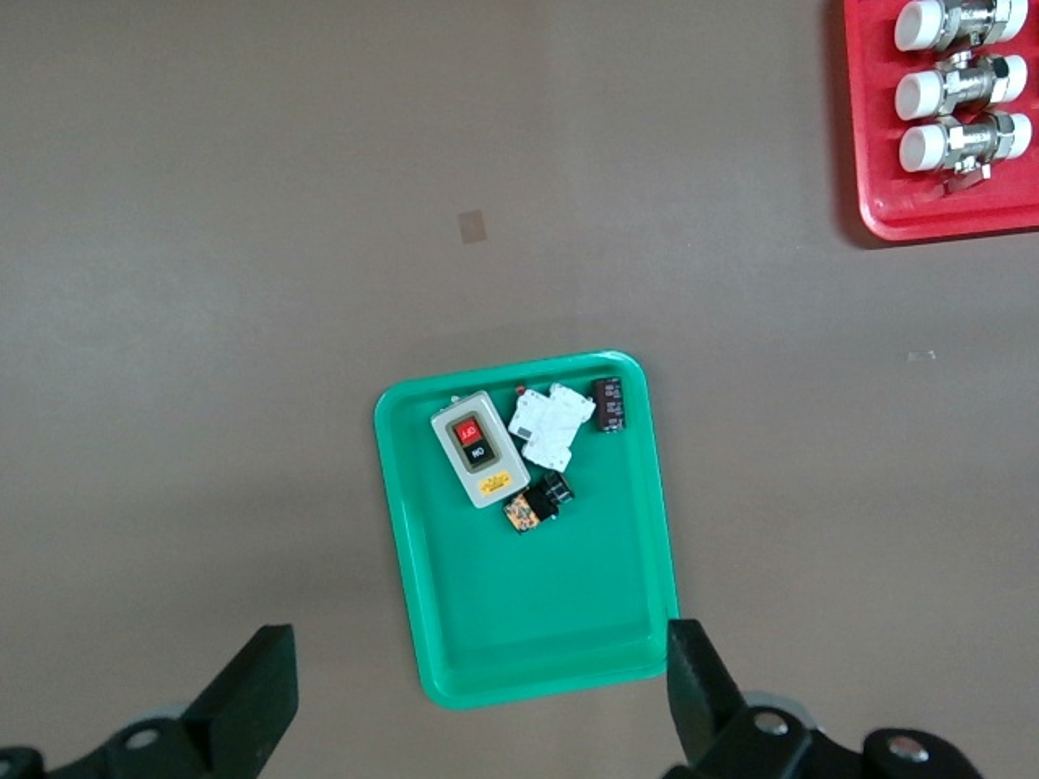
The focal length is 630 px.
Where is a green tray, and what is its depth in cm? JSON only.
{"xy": [560, 607], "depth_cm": 64.7}
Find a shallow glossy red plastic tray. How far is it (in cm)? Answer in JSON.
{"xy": [903, 206], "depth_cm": 63.3}
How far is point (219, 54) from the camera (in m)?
0.597
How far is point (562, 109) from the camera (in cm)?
61.1
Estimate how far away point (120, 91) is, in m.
0.597
